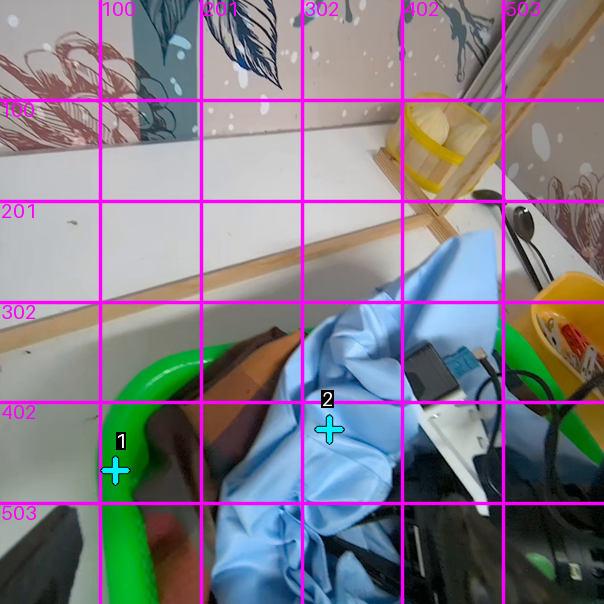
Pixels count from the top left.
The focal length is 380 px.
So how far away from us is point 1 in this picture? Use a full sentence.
The z-distance from the camera to point 1 is 0.25 metres.

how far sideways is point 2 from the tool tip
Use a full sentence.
The lateral offset of point 2 from the gripper fingertips is 0.05 metres to the right.

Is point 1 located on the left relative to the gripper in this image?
yep

